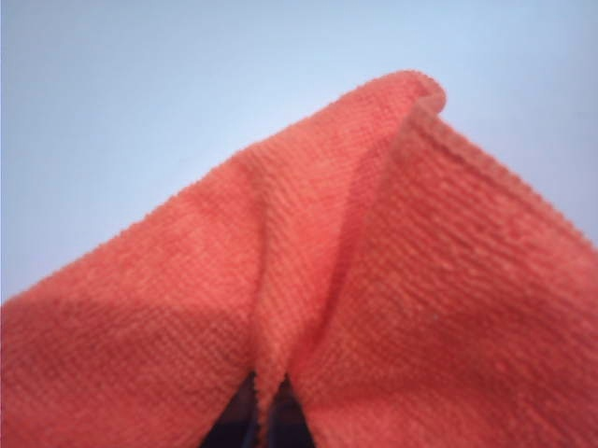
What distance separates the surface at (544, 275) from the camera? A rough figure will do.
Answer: approximately 8 centimeters
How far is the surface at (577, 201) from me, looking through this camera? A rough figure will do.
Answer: approximately 15 centimeters
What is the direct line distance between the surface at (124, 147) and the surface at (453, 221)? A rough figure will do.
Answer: approximately 11 centimeters
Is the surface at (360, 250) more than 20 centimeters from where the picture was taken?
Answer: no
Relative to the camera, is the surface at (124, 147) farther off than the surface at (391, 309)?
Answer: yes
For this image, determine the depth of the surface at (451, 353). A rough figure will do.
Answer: approximately 10 centimeters
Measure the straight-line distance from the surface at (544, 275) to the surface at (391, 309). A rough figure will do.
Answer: approximately 3 centimeters
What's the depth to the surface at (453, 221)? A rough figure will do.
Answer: approximately 9 centimeters
